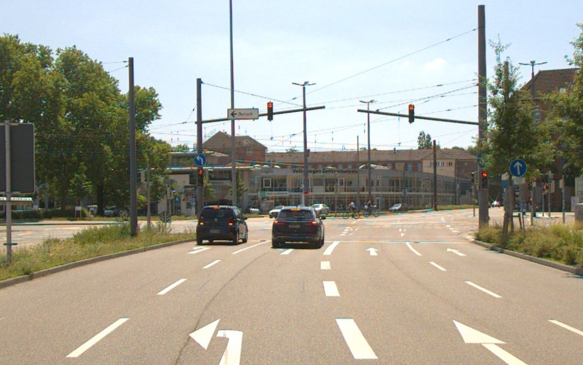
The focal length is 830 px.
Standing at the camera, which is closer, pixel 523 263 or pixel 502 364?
pixel 502 364

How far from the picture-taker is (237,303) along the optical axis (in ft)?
43.6

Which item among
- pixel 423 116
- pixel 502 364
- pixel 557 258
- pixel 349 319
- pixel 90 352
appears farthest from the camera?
pixel 423 116

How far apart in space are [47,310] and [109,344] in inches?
136

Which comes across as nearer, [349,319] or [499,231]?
[349,319]

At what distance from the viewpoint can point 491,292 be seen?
592 inches

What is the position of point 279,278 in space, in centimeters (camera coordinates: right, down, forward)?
(-26, 197, 1784)

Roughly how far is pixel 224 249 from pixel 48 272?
1084 cm

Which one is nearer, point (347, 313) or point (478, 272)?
point (347, 313)

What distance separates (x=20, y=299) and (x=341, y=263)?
1032cm

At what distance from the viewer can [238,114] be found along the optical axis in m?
40.0

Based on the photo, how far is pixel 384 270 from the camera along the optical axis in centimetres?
2023

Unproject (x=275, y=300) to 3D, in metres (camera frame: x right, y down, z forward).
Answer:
(-0.28, 1.88, 13.82)

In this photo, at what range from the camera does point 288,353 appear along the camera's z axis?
8837mm

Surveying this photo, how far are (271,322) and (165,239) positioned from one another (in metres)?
21.4

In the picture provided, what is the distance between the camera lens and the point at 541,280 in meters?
17.6

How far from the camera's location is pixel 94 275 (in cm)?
1810

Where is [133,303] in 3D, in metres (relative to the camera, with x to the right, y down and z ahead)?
(-2.51, 1.84, 13.22)

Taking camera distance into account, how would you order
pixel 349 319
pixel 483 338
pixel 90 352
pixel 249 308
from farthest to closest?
pixel 249 308, pixel 349 319, pixel 483 338, pixel 90 352

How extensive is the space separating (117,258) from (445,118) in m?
21.6

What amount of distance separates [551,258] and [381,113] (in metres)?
18.9

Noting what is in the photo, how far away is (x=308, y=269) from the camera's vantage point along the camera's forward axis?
20101mm

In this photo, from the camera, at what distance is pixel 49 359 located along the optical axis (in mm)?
8486
